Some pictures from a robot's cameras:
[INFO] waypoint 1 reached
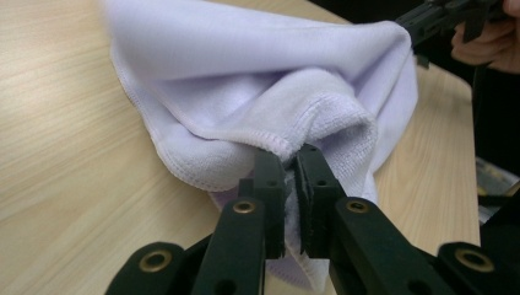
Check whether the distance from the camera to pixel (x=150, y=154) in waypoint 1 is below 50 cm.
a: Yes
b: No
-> a
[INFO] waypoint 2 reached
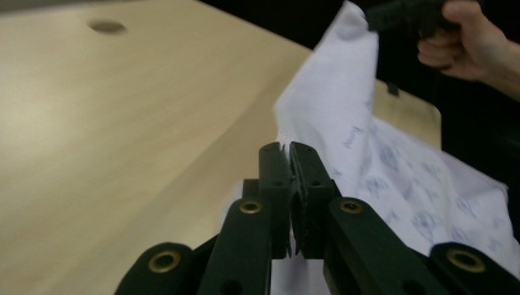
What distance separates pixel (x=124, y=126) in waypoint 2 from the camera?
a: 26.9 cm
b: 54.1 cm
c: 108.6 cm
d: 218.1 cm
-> a
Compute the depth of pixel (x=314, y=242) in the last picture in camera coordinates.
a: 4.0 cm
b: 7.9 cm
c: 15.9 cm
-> b
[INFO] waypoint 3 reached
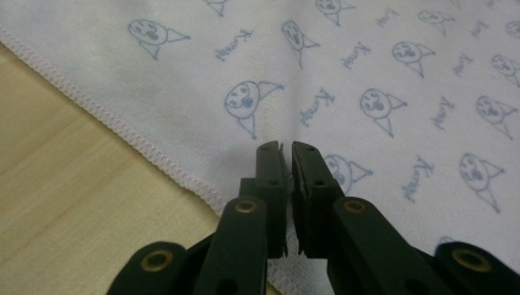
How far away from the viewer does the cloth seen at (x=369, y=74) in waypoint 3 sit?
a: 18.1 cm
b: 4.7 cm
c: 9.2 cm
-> a
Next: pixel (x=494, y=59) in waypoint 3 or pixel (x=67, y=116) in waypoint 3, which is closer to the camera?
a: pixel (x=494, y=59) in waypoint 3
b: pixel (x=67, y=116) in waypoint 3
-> b
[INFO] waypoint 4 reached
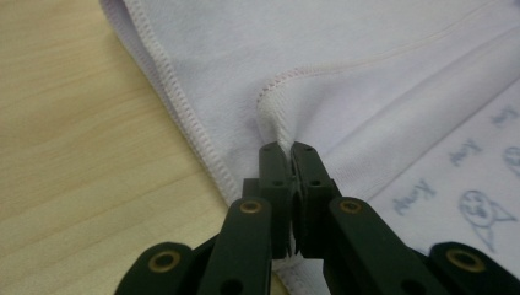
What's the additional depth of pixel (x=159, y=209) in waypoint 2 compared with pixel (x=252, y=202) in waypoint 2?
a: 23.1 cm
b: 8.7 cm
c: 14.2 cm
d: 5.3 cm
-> c
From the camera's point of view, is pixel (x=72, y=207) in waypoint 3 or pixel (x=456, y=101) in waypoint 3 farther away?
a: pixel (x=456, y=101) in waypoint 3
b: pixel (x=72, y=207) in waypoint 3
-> a
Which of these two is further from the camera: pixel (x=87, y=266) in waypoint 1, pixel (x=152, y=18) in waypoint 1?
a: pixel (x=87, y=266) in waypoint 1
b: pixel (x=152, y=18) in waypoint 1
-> b
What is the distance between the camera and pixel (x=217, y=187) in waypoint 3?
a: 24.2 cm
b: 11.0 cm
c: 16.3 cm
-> b
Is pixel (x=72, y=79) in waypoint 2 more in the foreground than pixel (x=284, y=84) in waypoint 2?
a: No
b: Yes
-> b
